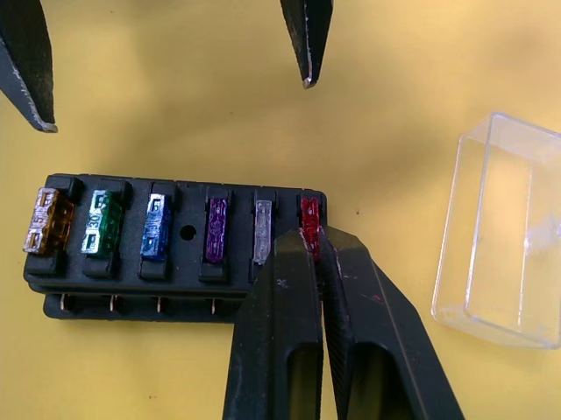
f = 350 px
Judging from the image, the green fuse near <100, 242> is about 2.0 centimetres long.
